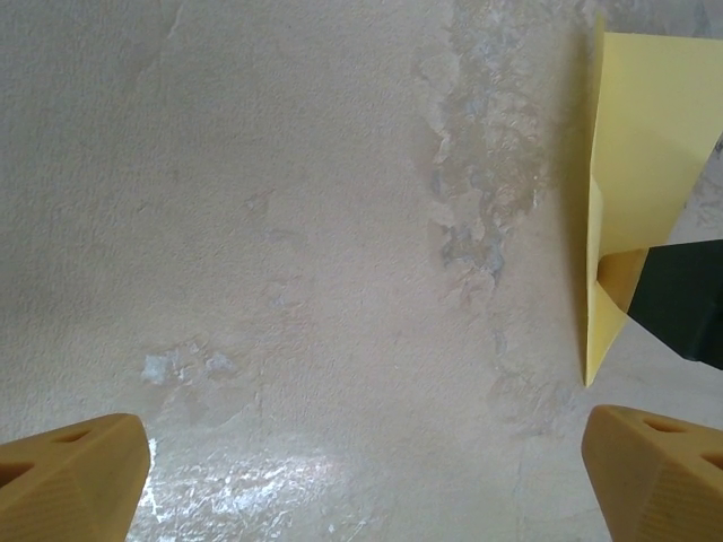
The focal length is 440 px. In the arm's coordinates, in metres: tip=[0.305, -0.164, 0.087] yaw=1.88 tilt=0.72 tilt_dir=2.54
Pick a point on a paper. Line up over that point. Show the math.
Paper: pixel (656, 124)
Where the gripper would land: (243, 358)
Gap right in the image ~ 0.224 m
Gap up in the image ~ 0.108 m
Image right, in the arm's axes = (cos(yaw), sin(yaw)) = (cos(1.88), sin(1.88)) = (-0.304, 0.953)
Image up, in the arm's axes = (-sin(yaw), cos(yaw)) = (-0.953, -0.304)
Move = gap right * image right + gap up * image up = 0.224 * (-0.304, 0.953) + 0.108 * (-0.953, -0.304) = (-0.171, 0.181) m
Target = tip + move = (0.305, -0.164) + (-0.171, 0.181) = (0.134, 0.017) m
Length of the move = sqrt((-0.171)**2 + 0.181**2) = 0.249 m
Lined up already (within 0.02 m)? 0.249 >= 0.02, so no
